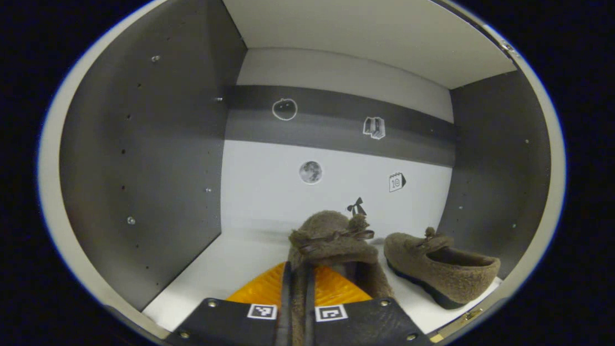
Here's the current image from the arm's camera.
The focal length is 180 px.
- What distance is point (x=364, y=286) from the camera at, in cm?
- 11.5 centimetres.
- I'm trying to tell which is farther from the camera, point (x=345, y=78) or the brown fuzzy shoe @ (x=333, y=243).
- The more distant is point (x=345, y=78).
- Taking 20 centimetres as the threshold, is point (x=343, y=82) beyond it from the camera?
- Yes.
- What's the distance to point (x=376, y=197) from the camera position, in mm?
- The depth is 326 millimetres.
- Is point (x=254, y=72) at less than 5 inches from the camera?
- No.
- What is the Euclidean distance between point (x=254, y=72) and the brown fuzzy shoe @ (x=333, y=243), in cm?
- It's about 34.3 centimetres.
